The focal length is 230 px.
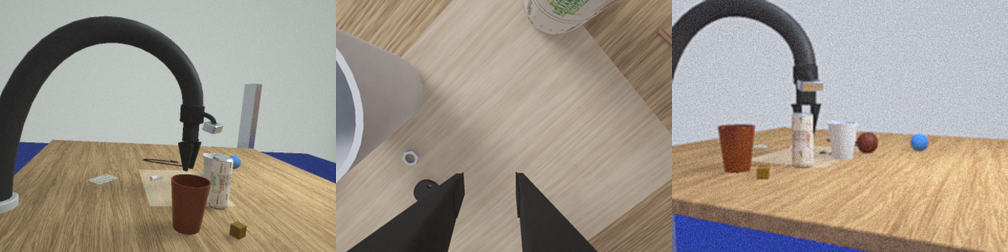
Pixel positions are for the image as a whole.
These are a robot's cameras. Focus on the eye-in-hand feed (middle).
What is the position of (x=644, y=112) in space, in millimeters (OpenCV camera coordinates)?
(119, -12, 191)

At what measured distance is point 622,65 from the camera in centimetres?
18.3

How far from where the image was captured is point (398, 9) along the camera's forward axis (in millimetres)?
176

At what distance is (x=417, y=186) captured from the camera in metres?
0.205

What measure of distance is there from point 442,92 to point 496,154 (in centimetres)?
7.1

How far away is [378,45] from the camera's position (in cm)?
18.2

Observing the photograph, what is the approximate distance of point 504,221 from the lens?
0.216 m

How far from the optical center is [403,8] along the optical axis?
0.175 meters

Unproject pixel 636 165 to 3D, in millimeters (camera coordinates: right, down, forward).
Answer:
(118, 35, 201)

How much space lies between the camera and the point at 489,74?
185 millimetres

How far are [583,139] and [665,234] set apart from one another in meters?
0.129

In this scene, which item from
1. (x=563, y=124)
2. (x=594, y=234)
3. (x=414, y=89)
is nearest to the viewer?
(x=414, y=89)

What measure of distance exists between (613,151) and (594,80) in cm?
6.6

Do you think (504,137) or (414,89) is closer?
(414,89)

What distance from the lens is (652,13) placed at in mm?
174

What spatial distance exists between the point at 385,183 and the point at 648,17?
26.2 cm
